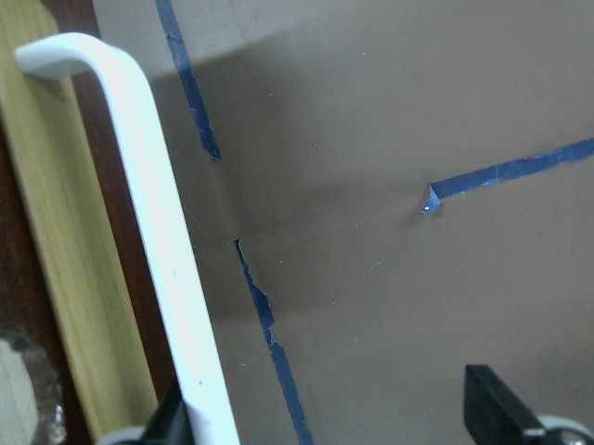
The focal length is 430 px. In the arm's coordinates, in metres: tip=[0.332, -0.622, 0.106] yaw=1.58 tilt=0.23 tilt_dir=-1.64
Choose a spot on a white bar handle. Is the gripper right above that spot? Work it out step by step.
White bar handle: at (58, 56)
Going straight down, the gripper lands at: (360, 302)
Offset right in the picture: about -0.075 m
Offset up in the picture: about 0.114 m
Picture right, in the arm's axes = (cos(yaw), sin(yaw)) = (cos(1.58), sin(1.58)) = (-0.009, 1.000)
Picture up, in the arm's axes = (-sin(yaw), cos(yaw)) = (-1.000, -0.009)
Move = offset right * picture right + offset up * picture up = -0.075 * (-0.009, 1.000) + 0.114 * (-1.000, -0.009) = (-0.113, -0.076) m
Target = tip + move = (0.332, -0.622) + (-0.113, -0.076) = (0.219, -0.698) m
Distance to move = sqrt((-0.113)^2 + (-0.076)^2) = 0.136 m
Lined up (within 0.02 m)? 0.136 >= 0.02, so no
